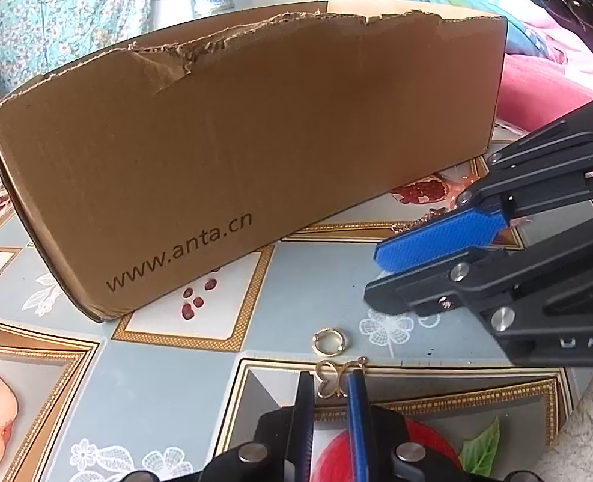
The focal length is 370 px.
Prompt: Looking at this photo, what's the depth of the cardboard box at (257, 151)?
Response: about 16.2 centimetres

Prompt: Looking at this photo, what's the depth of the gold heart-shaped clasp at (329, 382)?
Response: about 13.0 centimetres

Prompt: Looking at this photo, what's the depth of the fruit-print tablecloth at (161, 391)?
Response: about 13.3 centimetres

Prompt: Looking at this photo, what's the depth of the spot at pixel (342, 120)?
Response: about 17.7 centimetres

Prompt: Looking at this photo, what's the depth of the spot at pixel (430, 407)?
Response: about 11.6 centimetres

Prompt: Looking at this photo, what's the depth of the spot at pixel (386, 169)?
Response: about 21.2 centimetres

